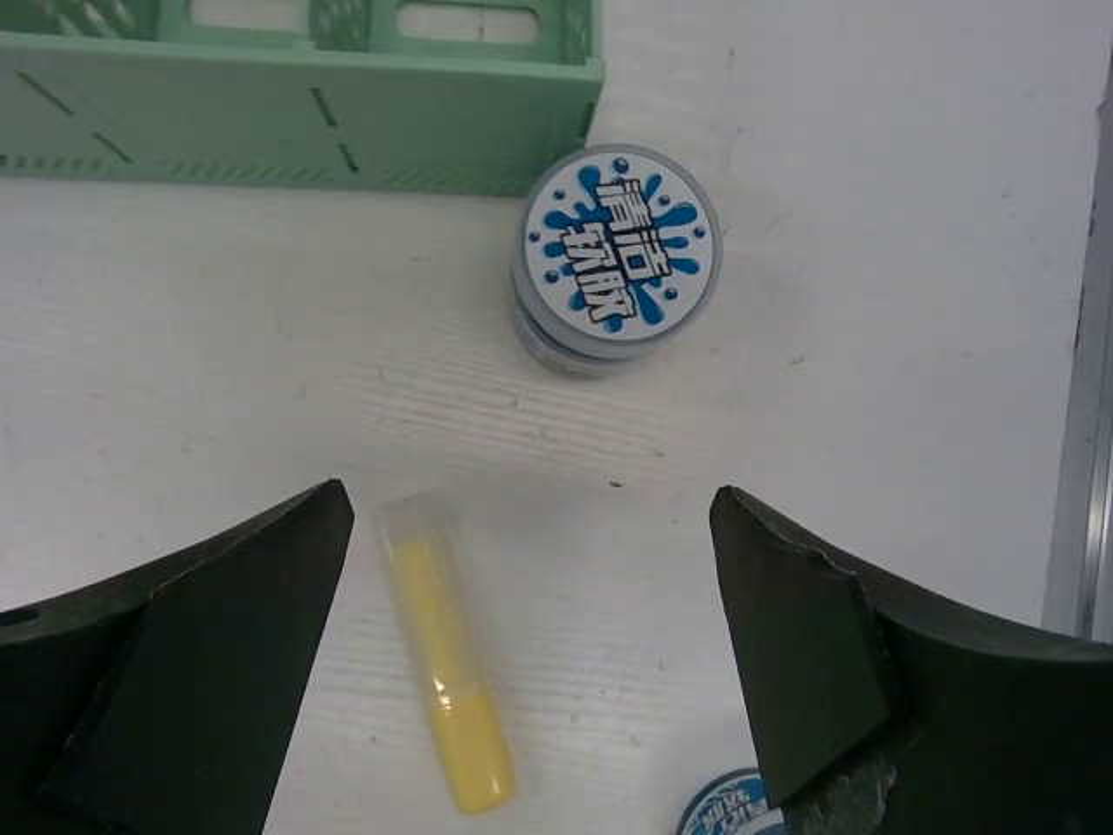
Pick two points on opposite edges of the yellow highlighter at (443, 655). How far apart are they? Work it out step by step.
True span: about 2.5 cm
Opposite edges: (413, 664), (478, 646)
Span in the image = sqrt((478 - 413)^2 + (664 - 646)^2) = 67 px
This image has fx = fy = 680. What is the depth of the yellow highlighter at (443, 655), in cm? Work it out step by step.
Distance = focal length * true span / span in the image = 680 * 2.5 / 67 = 25.4 cm
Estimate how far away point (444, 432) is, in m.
0.262
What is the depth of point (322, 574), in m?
0.138
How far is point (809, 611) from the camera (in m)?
0.095
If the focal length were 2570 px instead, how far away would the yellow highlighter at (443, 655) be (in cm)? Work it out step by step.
Distance = focal length * true span / span in the image = 2570 * 2.5 / 67 = 95.9 cm
